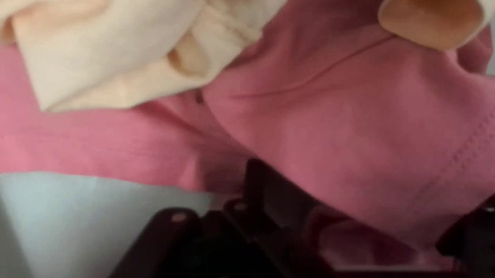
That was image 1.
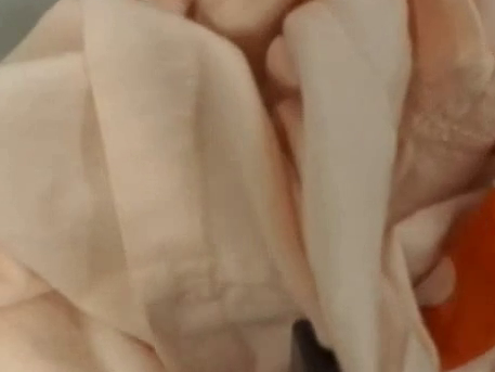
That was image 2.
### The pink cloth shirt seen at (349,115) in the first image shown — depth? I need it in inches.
Roughly 4.5 in.

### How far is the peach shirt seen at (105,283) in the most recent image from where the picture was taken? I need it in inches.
Roughly 7.1 in.

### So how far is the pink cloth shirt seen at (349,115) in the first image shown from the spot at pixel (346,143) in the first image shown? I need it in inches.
Roughly 0.3 in.

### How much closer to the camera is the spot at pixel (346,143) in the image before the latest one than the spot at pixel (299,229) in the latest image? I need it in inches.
1.7 in.

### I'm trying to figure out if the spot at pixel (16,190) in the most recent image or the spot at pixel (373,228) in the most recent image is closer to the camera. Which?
The spot at pixel (373,228) in the most recent image.

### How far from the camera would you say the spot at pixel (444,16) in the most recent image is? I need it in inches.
Roughly 6.7 in.

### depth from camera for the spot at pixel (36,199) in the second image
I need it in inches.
Roughly 6.9 in.

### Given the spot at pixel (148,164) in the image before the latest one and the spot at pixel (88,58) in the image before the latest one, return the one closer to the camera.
The spot at pixel (88,58) in the image before the latest one.

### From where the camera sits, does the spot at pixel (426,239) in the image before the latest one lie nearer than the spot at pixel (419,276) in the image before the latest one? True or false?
False.

